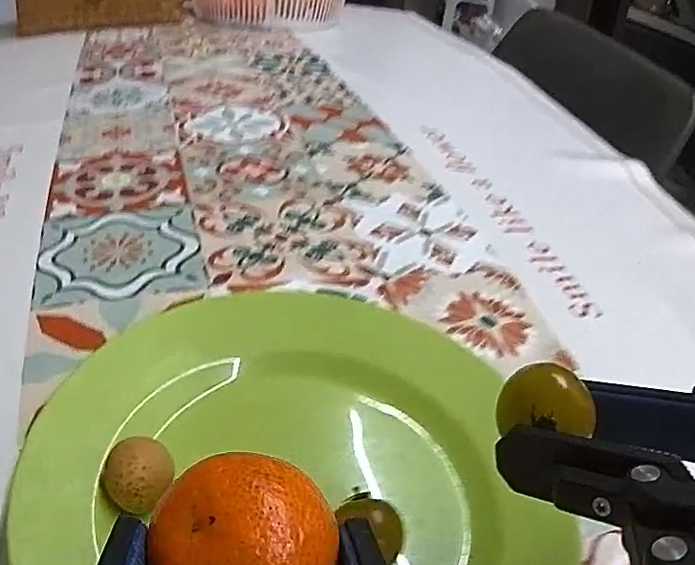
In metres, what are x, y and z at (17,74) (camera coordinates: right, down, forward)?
(-0.376, -0.268, 0.595)

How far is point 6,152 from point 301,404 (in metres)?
0.356

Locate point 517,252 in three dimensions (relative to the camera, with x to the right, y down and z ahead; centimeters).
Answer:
(11.9, -2.3, 40.1)

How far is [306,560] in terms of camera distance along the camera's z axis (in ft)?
0.336

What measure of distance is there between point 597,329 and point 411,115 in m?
0.316

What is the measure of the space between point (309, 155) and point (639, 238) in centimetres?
28.9

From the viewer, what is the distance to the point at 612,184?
55.2 cm

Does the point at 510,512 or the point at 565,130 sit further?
the point at 565,130

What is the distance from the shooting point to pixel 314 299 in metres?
0.288

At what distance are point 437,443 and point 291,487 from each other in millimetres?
148

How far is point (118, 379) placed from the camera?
0.757ft

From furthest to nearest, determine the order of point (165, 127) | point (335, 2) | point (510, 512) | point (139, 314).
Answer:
point (335, 2) → point (165, 127) → point (139, 314) → point (510, 512)

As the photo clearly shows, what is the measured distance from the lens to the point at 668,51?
187.5cm

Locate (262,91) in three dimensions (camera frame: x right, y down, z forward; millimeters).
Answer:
(-80, -198, 579)

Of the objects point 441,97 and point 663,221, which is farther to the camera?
point 441,97

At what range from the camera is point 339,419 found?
0.250 meters

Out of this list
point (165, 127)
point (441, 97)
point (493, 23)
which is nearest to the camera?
point (165, 127)

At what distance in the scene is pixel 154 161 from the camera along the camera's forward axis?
431 mm

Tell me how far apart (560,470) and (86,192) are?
0.362 metres

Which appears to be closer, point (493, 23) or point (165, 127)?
point (165, 127)

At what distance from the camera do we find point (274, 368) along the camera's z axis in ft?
0.864

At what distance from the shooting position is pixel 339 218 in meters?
0.395

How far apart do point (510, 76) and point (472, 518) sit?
0.718 m
